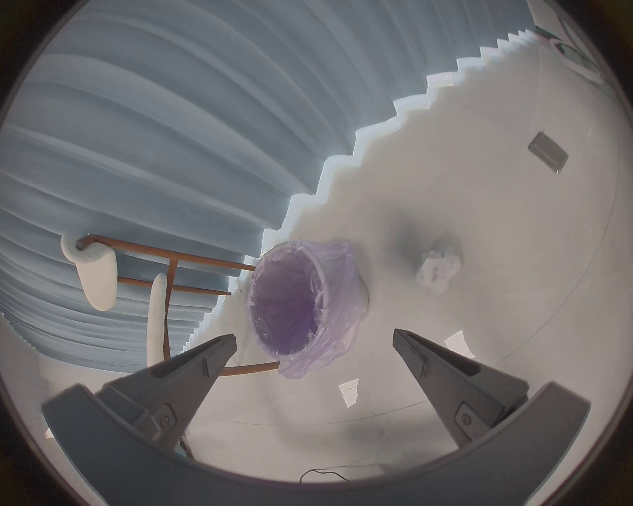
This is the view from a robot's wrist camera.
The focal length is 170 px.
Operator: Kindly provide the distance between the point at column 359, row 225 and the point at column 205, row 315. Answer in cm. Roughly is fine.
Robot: Best guess: 134 centimeters.
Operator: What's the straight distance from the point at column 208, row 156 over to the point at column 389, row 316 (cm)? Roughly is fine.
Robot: I get 70 centimeters.
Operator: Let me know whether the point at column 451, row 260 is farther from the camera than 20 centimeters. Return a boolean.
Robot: true
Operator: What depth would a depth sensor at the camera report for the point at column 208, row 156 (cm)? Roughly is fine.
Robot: Estimated at 43 centimeters.
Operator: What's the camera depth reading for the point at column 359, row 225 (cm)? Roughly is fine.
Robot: Looks like 53 centimeters.
